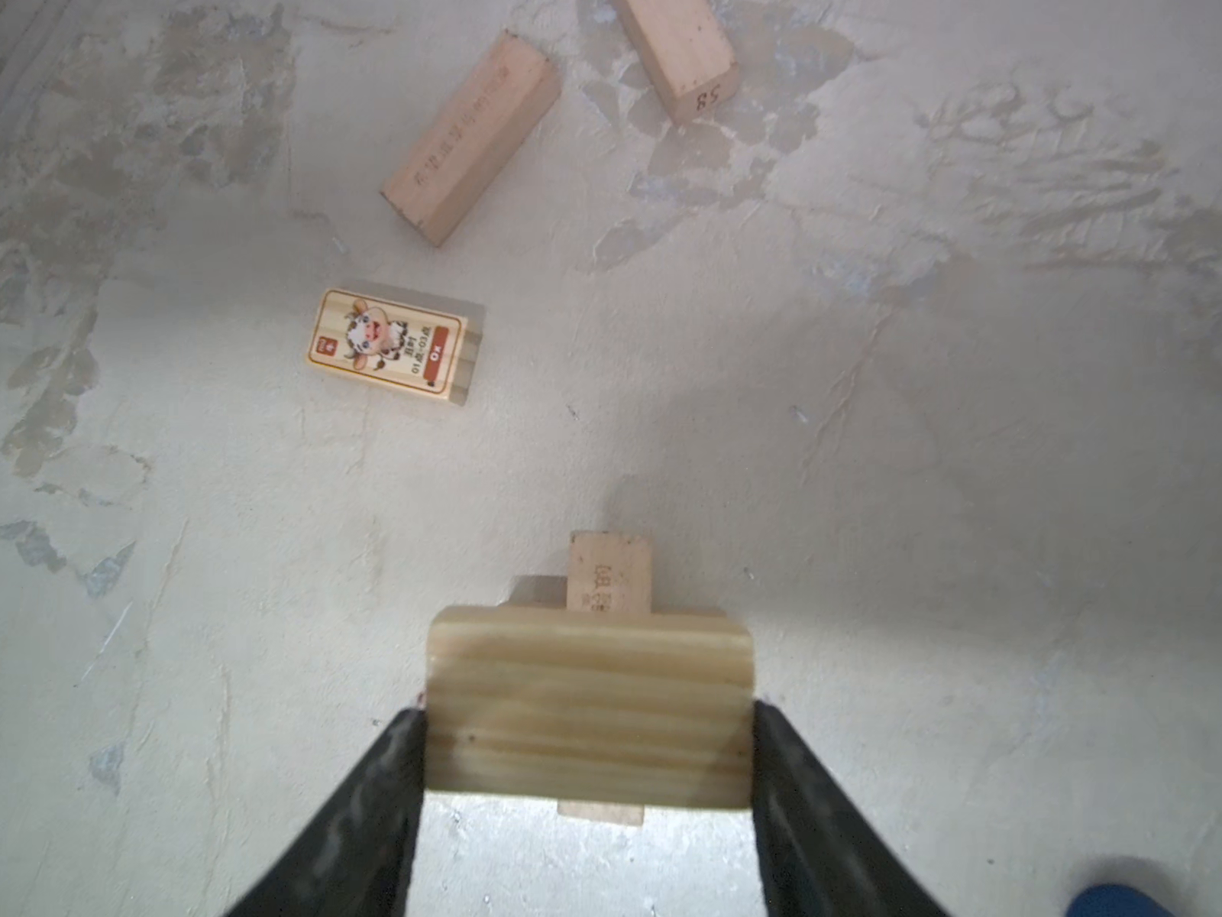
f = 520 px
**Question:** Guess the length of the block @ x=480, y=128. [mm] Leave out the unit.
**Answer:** 74

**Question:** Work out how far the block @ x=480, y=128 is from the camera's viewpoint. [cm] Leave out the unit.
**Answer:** 19.0

